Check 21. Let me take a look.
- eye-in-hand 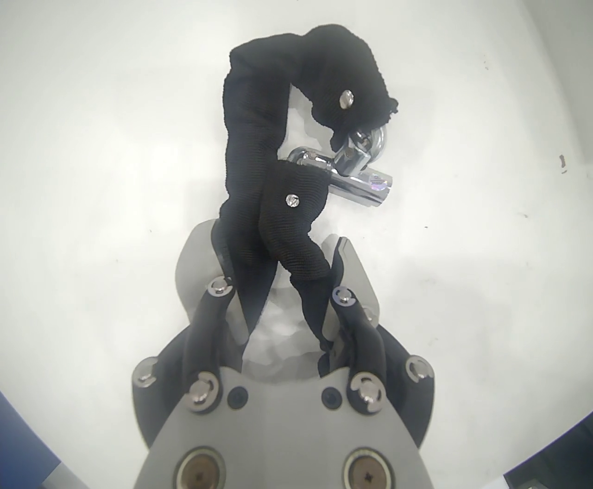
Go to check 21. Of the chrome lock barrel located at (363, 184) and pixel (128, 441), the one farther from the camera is pixel (128, 441).
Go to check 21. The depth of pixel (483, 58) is 0.115 meters.
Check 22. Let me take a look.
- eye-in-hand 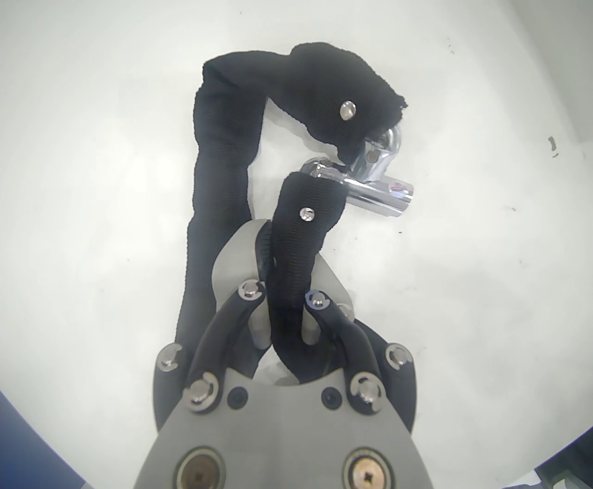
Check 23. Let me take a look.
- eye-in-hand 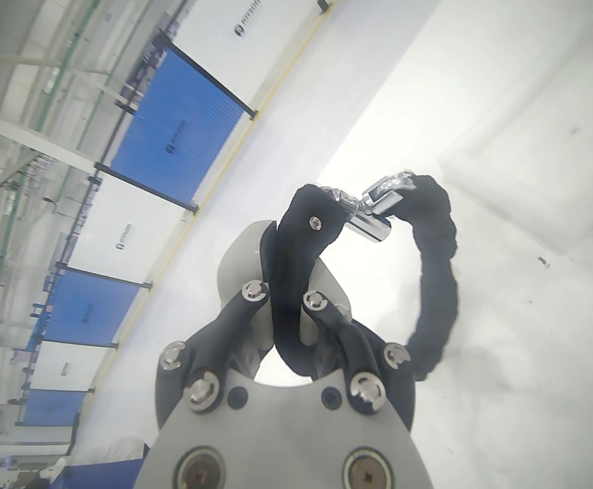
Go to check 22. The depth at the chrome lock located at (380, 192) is 0.111 meters.
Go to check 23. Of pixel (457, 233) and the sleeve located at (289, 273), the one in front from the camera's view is the sleeve located at (289, 273).
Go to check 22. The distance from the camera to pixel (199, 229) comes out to 0.117 meters.
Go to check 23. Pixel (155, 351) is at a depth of 2.369 meters.
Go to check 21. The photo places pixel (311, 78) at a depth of 0.102 meters.
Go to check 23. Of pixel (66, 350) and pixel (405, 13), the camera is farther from pixel (66, 350).
